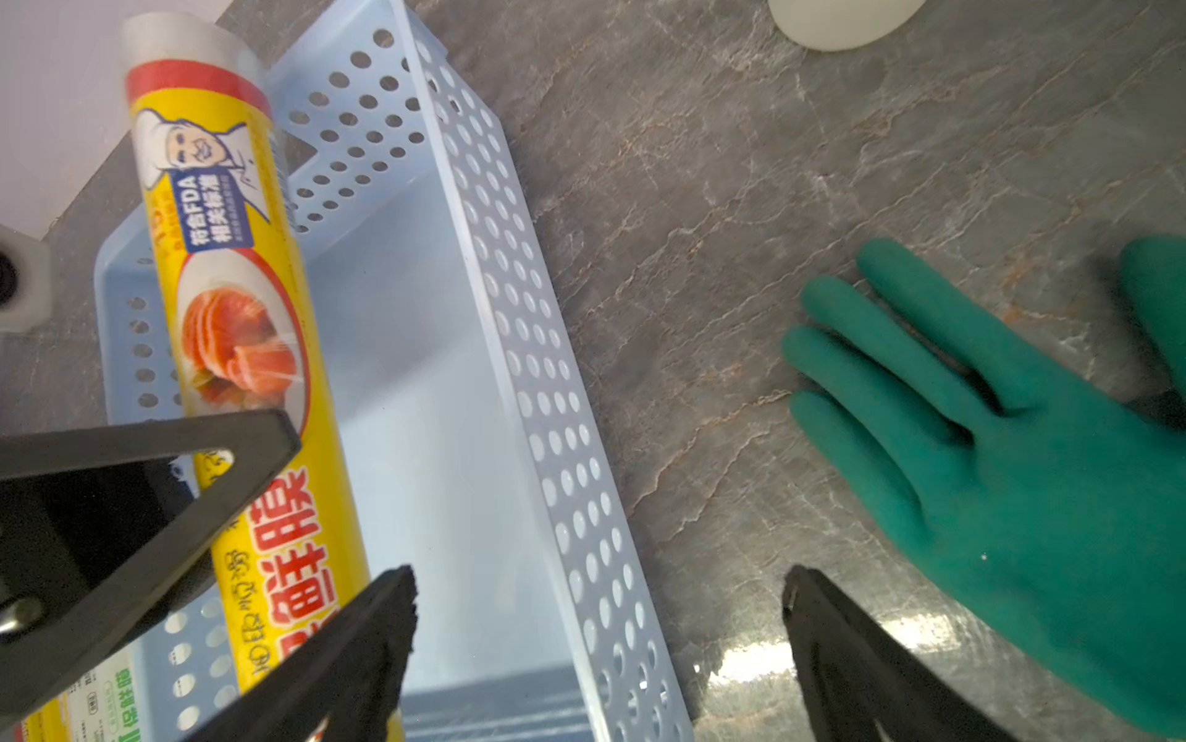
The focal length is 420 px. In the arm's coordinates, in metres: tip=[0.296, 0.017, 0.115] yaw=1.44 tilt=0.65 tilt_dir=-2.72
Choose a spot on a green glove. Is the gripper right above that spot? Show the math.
Green glove: pixel (1026, 449)
Going straight down, the gripper lands at: (681, 499)
Error right in the picture ≈ 0.113 m
Error up in the picture ≈ 0.028 m
Picture right, in the arm's axes = (cos(yaw), sin(yaw)) = (cos(1.44), sin(1.44)) = (0.130, 0.991)
Picture up, in the arm's axes = (-sin(yaw), cos(yaw)) = (-0.991, 0.130)
Move = error right × picture right + error up × picture up = 0.113 × (0.130, 0.991) + 0.028 × (-0.991, 0.130) = (-0.013, 0.116) m
Goal = tip + move = (0.296, 0.017) + (-0.013, 0.116) = (0.283, 0.133) m
Distance to move = √((-0.013)² + 0.116²) = 0.117 m
Lined up (within 0.02 m)? 0.117 ≥ 0.02, so no
